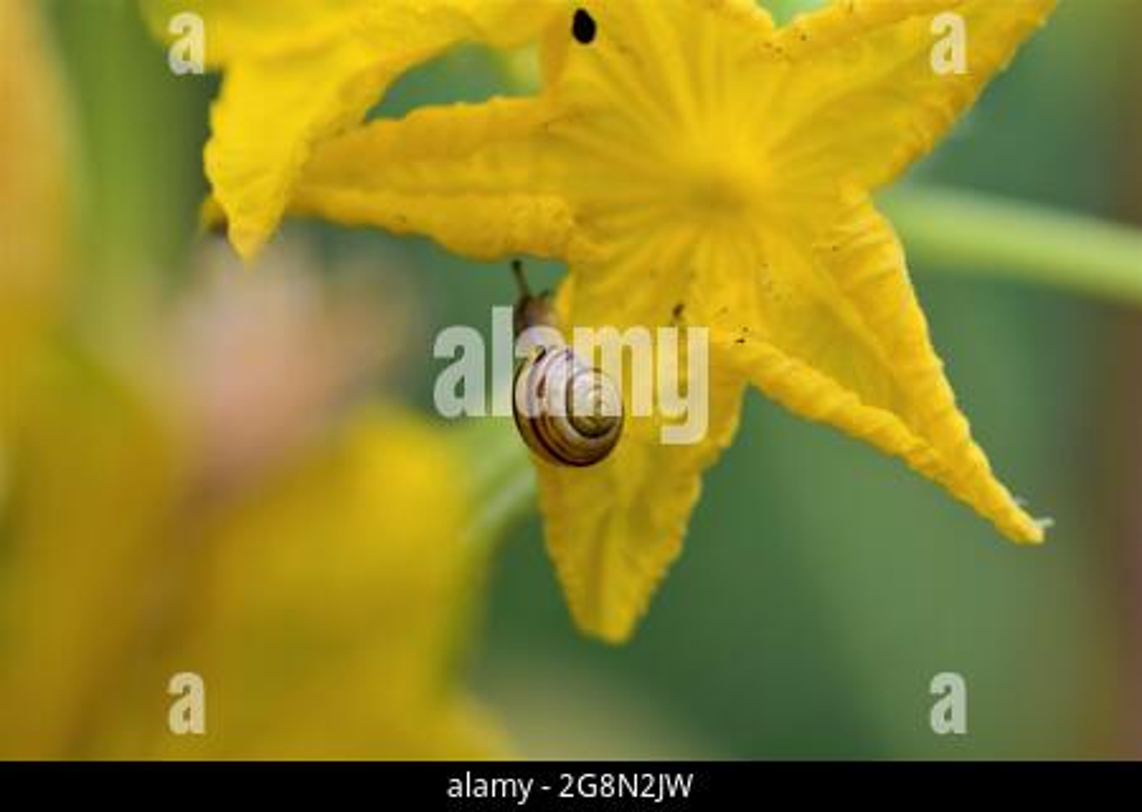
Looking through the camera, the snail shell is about 398 millimetres away.
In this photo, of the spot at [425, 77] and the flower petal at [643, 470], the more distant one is the spot at [425, 77].
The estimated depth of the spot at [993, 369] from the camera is 512 millimetres.
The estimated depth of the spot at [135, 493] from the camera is 444 millimetres.
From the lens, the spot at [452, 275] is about 509 millimetres away.
